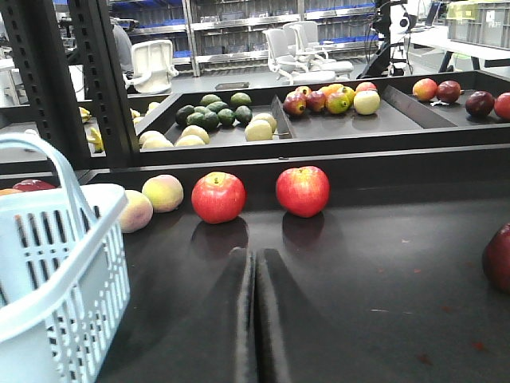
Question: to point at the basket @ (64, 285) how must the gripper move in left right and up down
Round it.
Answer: Left 6 inches; down 5 inches

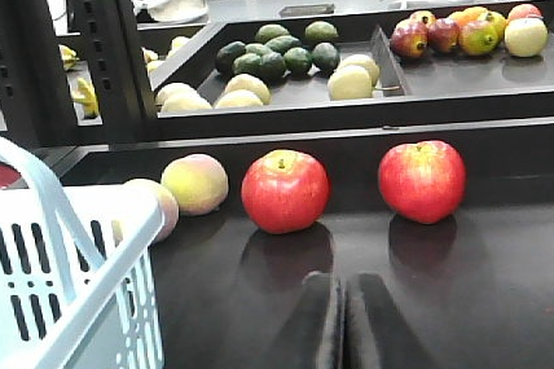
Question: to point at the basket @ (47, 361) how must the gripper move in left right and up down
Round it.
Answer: Left 6 inches; down 5 inches

